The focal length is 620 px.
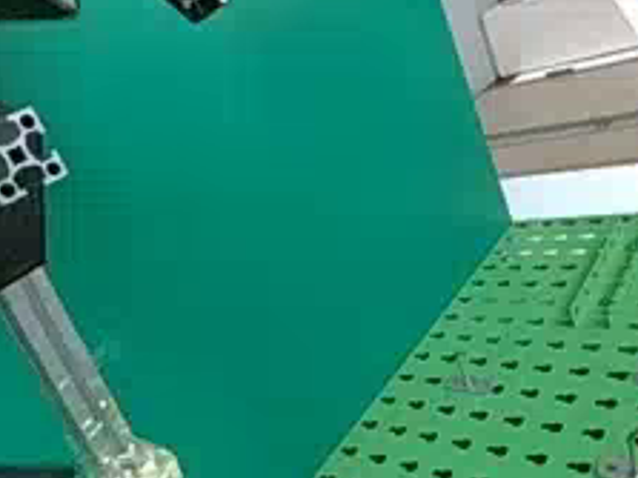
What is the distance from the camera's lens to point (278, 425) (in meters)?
0.771

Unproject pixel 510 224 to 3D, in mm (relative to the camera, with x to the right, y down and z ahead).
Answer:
(381, -28, 1199)

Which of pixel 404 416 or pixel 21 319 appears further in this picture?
pixel 404 416

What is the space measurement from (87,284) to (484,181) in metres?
0.756

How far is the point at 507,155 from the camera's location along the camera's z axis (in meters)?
1.838

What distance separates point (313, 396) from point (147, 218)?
0.318 m

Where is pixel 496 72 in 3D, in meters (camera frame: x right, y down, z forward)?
(0.801, -0.748, 2.726)

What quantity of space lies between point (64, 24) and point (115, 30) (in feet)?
0.171

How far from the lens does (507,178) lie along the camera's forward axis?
173.9cm

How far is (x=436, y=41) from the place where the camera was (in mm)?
1042

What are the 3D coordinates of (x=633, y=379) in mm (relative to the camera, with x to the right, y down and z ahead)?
(379, 169, 710)

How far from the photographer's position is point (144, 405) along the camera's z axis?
65.6 cm

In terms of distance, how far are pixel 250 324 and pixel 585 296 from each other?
1.625 ft

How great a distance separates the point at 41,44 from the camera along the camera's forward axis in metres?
0.602

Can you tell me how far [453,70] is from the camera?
3.530ft

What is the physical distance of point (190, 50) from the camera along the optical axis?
71.3 centimetres

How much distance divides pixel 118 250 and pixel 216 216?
0.123 m

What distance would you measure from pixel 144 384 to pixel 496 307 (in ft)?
1.839

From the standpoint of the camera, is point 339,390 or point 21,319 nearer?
point 21,319

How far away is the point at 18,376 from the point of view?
598mm

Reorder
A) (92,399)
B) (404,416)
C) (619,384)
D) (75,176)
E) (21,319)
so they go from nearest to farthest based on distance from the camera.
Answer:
(21,319) → (92,399) → (75,176) → (619,384) → (404,416)

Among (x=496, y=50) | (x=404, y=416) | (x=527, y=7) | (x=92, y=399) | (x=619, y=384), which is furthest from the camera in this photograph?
(x=496, y=50)

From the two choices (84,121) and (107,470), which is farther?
(84,121)
